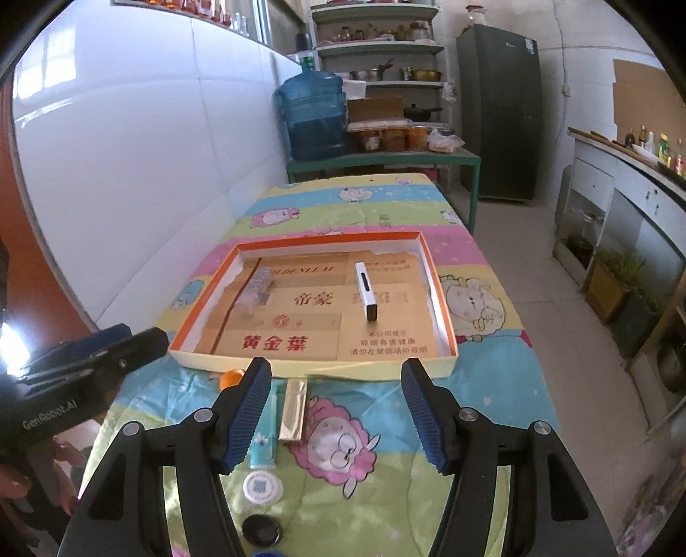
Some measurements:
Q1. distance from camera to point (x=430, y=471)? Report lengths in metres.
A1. 0.163 m

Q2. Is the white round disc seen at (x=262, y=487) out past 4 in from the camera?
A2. yes

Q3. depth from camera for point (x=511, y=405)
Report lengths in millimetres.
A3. 189 mm

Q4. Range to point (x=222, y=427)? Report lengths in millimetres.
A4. 69 mm

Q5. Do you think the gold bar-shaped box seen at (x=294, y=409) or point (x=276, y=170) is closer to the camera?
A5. the gold bar-shaped box seen at (x=294, y=409)

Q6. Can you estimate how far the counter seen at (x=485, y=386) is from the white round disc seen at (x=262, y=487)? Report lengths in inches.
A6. 8.4 in

